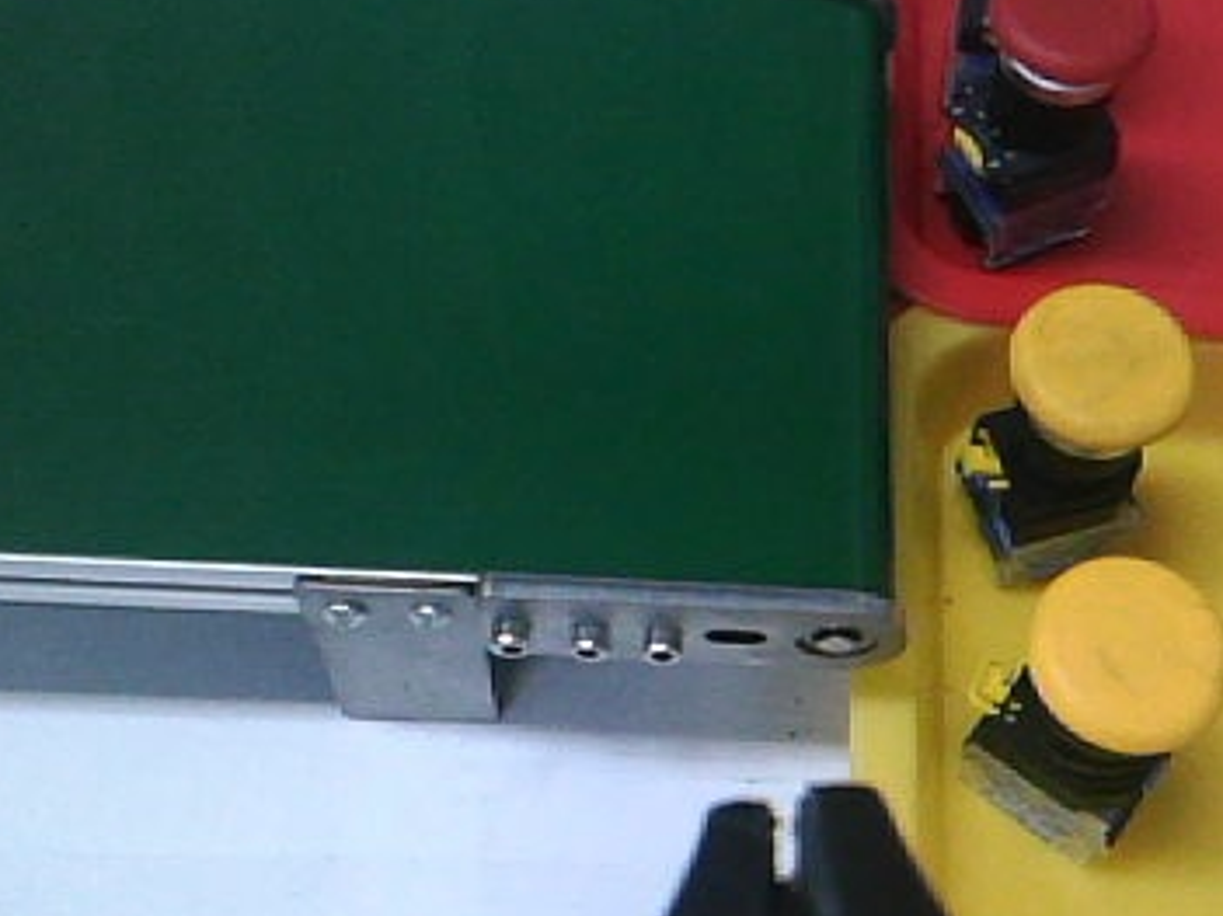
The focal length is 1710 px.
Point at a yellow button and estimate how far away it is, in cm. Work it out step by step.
Position in the image: (1130, 660)
Edges: (1130, 559), (1130, 754)
Size in pixels = 754 - 559 = 195 px
True size ~ 3.7 cm
Depth = focal length * true size / size in pixels = 1710 * 3.7 / 195 = 32.4 cm
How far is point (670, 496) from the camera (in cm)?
32.8
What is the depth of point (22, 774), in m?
0.363
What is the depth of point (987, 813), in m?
0.371
